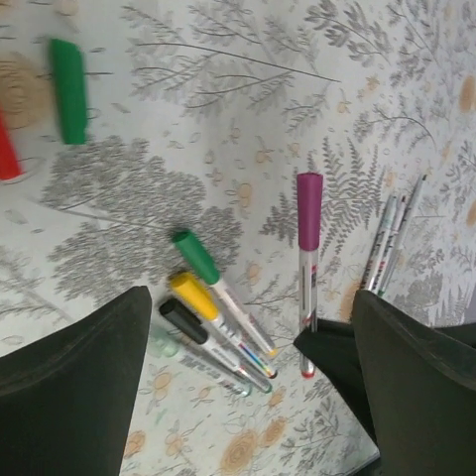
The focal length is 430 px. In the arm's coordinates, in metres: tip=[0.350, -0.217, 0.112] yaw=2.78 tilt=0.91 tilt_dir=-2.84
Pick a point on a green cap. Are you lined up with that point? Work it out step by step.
Green cap: at (185, 242)
Going straight down, the gripper lands at: (110, 227)
Offset right in the image: about 0.039 m
Offset up in the image: about -0.015 m
Image right, in the arm's axes = (cos(yaw), sin(yaw)) = (cos(2.78), sin(2.78)) = (-0.935, 0.354)
Image up, in the arm's axes = (-sin(yaw), cos(yaw)) = (-0.354, -0.935)
Move = offset right * image right + offset up * image up = 0.039 * (-0.935, 0.354) + (-0.015) * (-0.354, -0.935) = (-0.031, 0.028) m
New position = tip + move = (0.350, -0.217) + (-0.031, 0.028) = (0.319, -0.189) m
Length of the move = sqrt((-0.031)^2 + 0.028^2) = 0.042 m
Lined up (within 0.02 m)? 0.042 >= 0.02, so no
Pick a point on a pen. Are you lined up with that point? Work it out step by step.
Pen: at (308, 180)
Going straight down, the gripper lands at: (110, 227)
Offset right in the image: about 0.063 m
Offset up in the image: about 0.027 m
Image right, in the arm's axes = (cos(yaw), sin(yaw)) = (cos(2.78), sin(2.78)) = (-0.935, 0.354)
Image up, in the arm's axes = (-sin(yaw), cos(yaw)) = (-0.354, -0.935)
Move = offset right * image right + offset up * image up = 0.063 * (-0.935, 0.354) + 0.027 * (-0.354, -0.935) = (-0.068, -0.003) m
New position = tip + move = (0.350, -0.217) + (-0.068, -0.003) = (0.282, -0.220) m
Length of the move = sqrt((-0.068)^2 + (-0.003)^2) = 0.068 m
Lined up (within 0.02 m)? 0.068 >= 0.02, so no
